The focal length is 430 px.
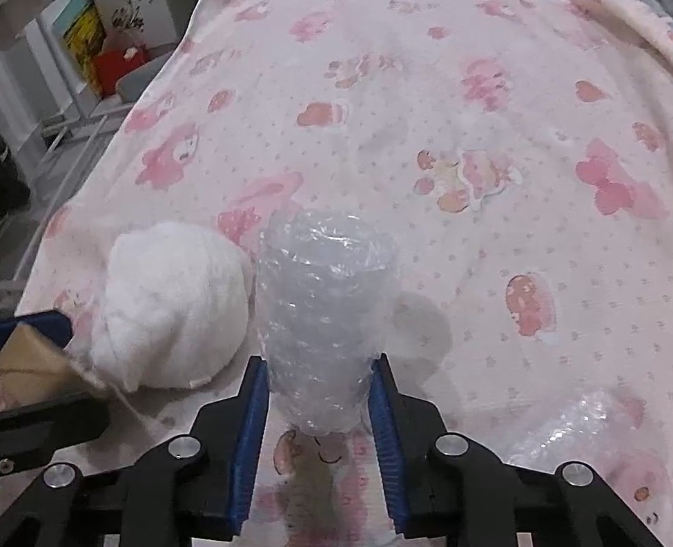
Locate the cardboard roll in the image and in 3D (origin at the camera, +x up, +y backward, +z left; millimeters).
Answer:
(32, 360), at (-29, -107, 95)

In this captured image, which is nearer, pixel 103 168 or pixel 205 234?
pixel 205 234

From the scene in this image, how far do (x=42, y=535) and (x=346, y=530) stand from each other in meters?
0.093

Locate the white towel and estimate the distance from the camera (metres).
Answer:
[174, 305], 0.131 metres

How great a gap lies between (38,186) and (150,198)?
1107mm

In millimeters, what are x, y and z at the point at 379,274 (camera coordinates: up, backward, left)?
(0, -92, -9)

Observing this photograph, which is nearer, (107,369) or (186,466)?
(186,466)

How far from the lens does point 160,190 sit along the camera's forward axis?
228mm

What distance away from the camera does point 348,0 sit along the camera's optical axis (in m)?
0.402

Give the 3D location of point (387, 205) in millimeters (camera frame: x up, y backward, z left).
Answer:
(32, -200, -24)

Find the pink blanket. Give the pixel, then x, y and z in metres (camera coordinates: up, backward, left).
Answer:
[526, 101], at (0.114, -0.248, -0.129)

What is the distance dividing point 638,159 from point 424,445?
0.226 m

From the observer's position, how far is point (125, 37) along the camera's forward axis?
1286 millimetres

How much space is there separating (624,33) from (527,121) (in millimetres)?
199

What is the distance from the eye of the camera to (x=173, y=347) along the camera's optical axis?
0.131 meters

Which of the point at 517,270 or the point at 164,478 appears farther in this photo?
the point at 517,270

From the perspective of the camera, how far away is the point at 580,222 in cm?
18.0

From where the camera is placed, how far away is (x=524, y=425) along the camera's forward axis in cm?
12.9

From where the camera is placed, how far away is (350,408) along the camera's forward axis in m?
0.112

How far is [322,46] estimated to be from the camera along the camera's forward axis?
0.323 meters
